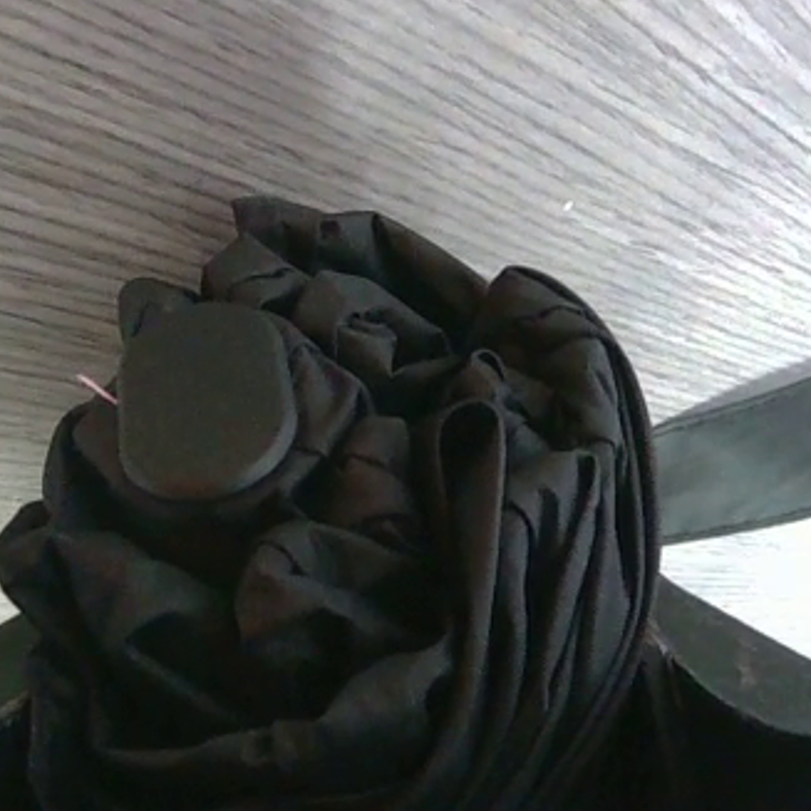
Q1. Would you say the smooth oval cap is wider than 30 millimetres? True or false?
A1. False

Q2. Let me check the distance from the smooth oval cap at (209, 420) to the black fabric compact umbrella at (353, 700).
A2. 29 millimetres

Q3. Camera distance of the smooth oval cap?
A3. 91 millimetres

